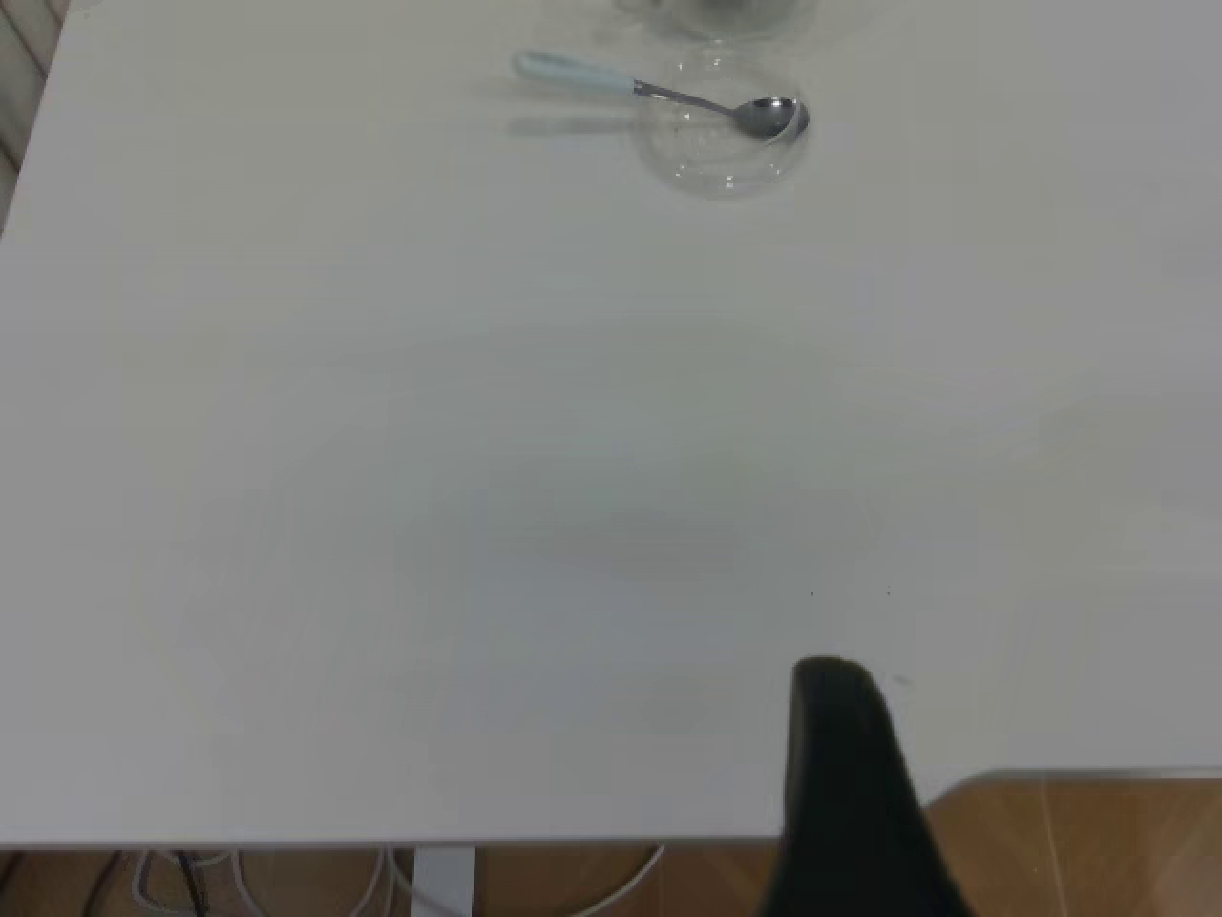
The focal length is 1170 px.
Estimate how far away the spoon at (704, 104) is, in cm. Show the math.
Actual size ≈ 15.3 cm
Endpoints: (516, 69), (809, 124)
Size in pixels = √((809 − 516)² + (124 − 69)²) = 298 px
Distance = focal length × actual size / size in pixels = 1170 × 15.3 / 298 = 60.1 cm
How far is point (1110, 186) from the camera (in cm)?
57.2
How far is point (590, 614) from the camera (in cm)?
48.2
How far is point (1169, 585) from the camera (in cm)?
48.1
